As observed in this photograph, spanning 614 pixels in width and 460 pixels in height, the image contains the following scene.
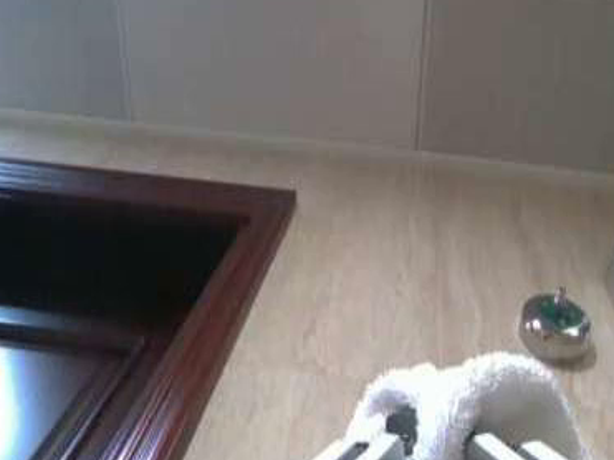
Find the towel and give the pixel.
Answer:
(470, 402)

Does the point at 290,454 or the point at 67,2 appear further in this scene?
the point at 67,2

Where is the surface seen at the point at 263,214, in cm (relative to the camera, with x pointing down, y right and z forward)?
(-1.9, -6.5, 89.8)

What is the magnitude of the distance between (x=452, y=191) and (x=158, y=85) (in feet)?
2.044

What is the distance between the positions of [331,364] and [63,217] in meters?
0.544

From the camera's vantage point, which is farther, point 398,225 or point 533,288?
point 398,225

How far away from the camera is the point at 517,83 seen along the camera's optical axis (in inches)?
40.13

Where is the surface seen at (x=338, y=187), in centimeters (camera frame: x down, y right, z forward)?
(-5.9, 6.2, 101.7)

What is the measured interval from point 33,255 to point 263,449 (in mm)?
617

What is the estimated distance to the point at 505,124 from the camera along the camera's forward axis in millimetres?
1046

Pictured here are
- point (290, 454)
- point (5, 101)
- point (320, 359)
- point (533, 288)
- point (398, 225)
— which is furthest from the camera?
point (5, 101)

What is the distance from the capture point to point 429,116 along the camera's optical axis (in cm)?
107.6

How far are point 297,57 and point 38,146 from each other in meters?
0.522

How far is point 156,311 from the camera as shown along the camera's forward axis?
0.922 metres

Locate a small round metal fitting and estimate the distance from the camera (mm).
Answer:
(553, 326), 627 mm

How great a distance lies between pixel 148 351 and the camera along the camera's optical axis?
84.6 centimetres

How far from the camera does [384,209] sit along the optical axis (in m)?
0.944

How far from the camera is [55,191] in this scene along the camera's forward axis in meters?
0.957

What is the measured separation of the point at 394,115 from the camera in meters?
1.090
